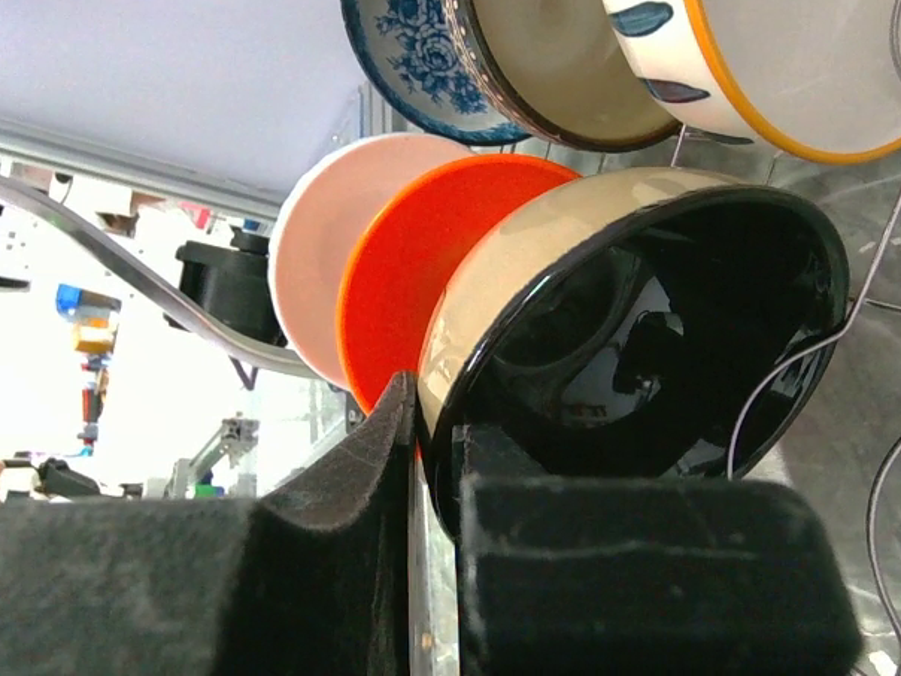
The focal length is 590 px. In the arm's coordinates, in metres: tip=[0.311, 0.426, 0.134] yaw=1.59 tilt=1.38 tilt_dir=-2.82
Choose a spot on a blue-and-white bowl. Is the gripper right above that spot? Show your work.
Blue-and-white bowl: pixel (393, 11)
Spot straight below the gripper: (603, 400)
Offset right in the image ~ -0.078 m
Offset up in the image ~ 0.196 m
Image right, in the arm's axes = (cos(yaw), sin(yaw)) = (cos(1.59), sin(1.59)) = (-0.019, 1.000)
Image up, in the arm's axes = (-sin(yaw), cos(yaw)) = (-1.000, -0.019)
Move = offset right * image right + offset up * image up = -0.078 * (-0.019, 1.000) + 0.196 * (-1.000, -0.019) = (-0.195, -0.082) m
Goal = tip + move = (0.311, 0.426) + (-0.195, -0.082) = (0.116, 0.344) m
Distance to move = sqrt((-0.195)**2 + (-0.082)**2) = 0.212 m
Lined up (within 0.02 m)? 0.212 >= 0.02, so no
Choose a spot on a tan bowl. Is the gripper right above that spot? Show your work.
Tan bowl: pixel (607, 329)
Spot straight below the gripper: (603, 400)
Offset right in the image ~ 0.006 m
Offset up in the image ~ 0.021 m
Image right, in the arm's axes = (cos(yaw), sin(yaw)) = (cos(1.59), sin(1.59)) = (-0.019, 1.000)
Image up, in the arm's axes = (-sin(yaw), cos(yaw)) = (-1.000, -0.019)
Move = offset right * image right + offset up * image up = 0.006 * (-0.019, 1.000) + 0.021 * (-1.000, -0.019) = (-0.021, 0.006) m
Goal = tip + move = (0.311, 0.426) + (-0.021, 0.006) = (0.290, 0.432) m
Distance to move = sqrt((-0.021)**2 + 0.006**2) = 0.022 m
Lined up (within 0.02 m)? 0.022 >= 0.02, so no
